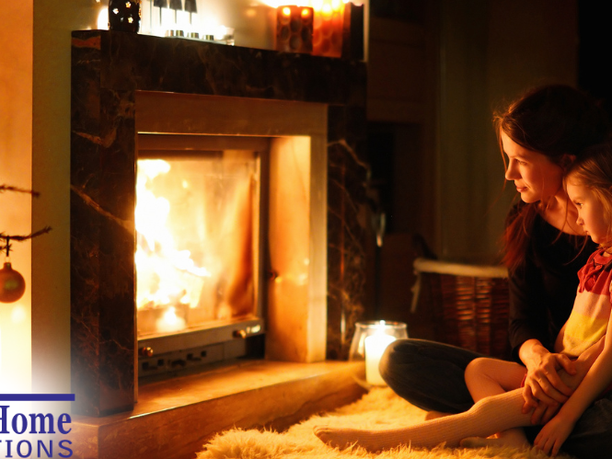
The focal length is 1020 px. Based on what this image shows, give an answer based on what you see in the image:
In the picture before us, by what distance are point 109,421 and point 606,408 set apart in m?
1.02

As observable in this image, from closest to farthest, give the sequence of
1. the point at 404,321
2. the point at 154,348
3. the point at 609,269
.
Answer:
the point at 609,269 → the point at 154,348 → the point at 404,321

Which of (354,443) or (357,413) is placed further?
(357,413)

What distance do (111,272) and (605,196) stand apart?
1048 millimetres

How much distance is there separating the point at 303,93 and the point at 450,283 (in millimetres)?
983

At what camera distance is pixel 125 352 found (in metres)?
2.24

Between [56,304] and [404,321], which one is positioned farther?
[404,321]

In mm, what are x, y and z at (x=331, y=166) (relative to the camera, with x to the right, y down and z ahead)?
(74, -178, 2917)

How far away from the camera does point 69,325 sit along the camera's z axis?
2.21 meters

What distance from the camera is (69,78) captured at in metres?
2.18

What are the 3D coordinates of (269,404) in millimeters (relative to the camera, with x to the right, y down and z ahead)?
(-93, 442, 2573)

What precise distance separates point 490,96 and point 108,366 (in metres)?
2.69

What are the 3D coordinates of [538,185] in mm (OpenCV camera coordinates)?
(503, -95, 2208)

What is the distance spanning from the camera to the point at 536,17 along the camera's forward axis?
432 cm

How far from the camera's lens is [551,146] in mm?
2166

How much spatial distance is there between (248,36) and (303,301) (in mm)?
750

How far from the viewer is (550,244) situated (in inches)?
91.8

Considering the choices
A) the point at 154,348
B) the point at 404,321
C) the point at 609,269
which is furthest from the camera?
the point at 404,321

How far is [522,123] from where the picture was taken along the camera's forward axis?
2.16m

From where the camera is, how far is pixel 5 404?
212 cm

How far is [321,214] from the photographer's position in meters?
2.90

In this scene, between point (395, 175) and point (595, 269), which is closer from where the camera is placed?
point (595, 269)

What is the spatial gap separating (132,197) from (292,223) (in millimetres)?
743
